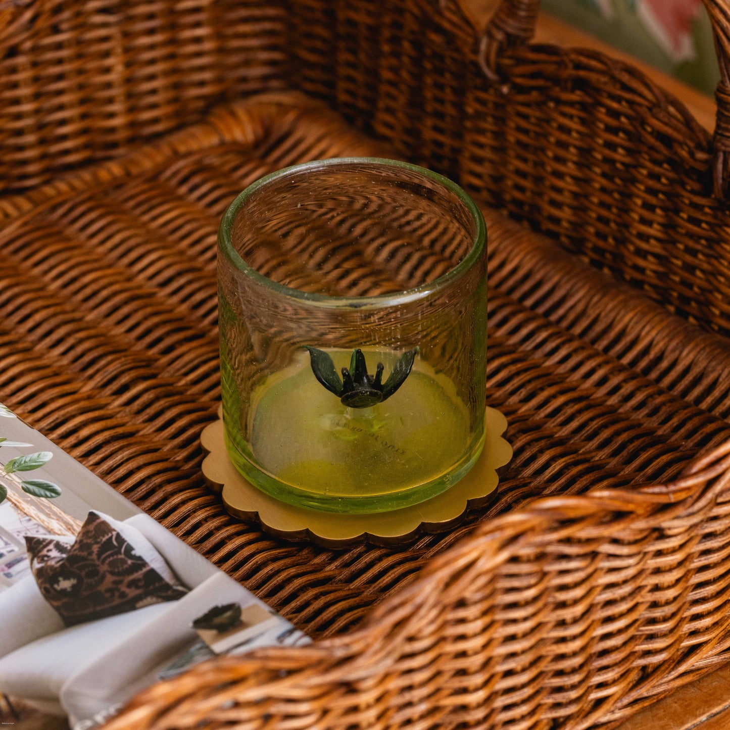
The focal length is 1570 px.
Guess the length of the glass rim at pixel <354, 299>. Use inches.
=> 3.3
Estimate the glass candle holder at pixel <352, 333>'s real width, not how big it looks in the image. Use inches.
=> 3.4
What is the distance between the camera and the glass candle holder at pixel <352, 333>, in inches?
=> 18.9
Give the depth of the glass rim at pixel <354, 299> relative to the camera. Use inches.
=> 18.5
